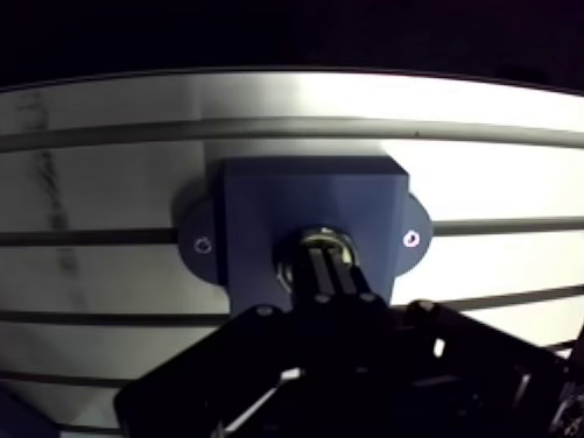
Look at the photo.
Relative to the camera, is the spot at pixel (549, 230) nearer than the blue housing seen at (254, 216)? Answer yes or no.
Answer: No
